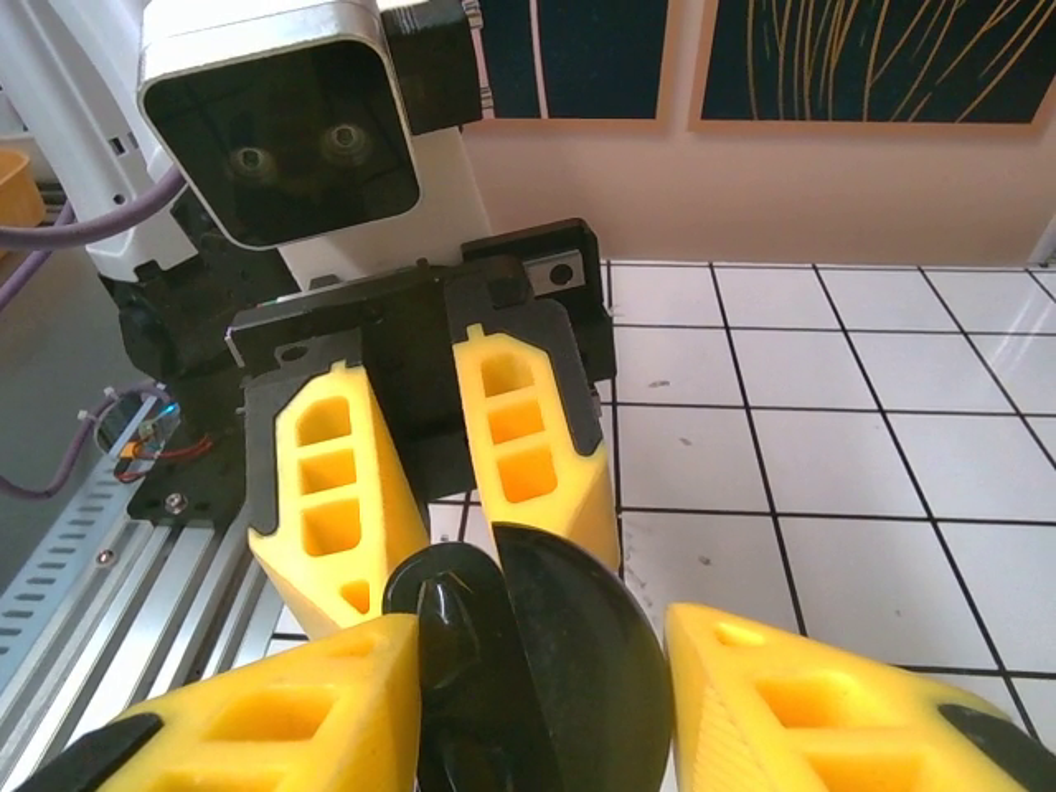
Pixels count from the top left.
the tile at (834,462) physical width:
9.4 cm
